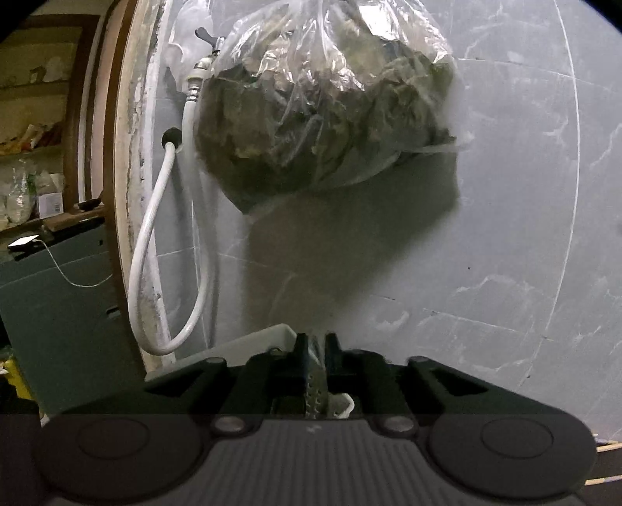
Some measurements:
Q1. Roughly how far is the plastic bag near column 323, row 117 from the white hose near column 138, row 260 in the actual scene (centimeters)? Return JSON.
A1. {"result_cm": 31.5}

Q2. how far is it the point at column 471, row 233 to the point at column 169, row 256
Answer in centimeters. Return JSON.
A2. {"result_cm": 52.6}

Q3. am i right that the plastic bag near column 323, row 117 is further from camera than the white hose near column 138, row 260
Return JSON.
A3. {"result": false}

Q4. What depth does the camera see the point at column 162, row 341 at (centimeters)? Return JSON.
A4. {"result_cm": 55.3}

